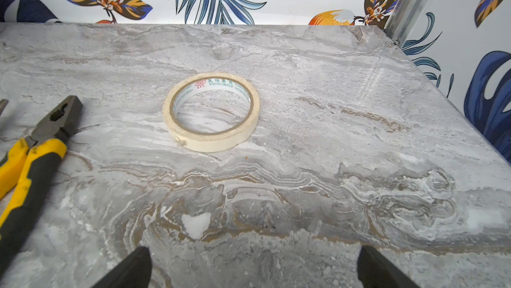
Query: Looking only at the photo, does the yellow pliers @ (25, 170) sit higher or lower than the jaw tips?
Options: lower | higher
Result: higher
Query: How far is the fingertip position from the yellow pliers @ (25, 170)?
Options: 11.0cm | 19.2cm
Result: 19.2cm
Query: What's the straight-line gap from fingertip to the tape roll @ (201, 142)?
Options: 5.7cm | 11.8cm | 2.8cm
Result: 11.8cm
